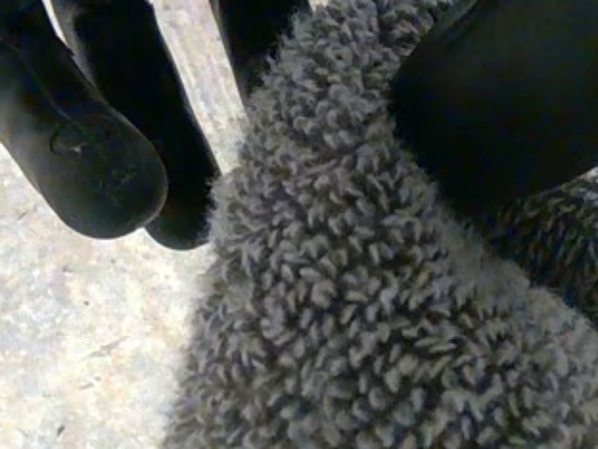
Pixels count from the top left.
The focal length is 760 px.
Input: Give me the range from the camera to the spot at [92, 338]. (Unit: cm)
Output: The spot at [92, 338] sits about 58.5 cm away.
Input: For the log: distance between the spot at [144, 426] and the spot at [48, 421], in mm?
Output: Roughly 72 mm.
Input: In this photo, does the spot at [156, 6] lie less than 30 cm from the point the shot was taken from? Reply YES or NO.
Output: NO
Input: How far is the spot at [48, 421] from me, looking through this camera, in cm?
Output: Estimated at 57.2 cm.
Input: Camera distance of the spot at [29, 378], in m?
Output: Maybe 0.570 m.
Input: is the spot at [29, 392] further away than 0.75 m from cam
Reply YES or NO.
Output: NO
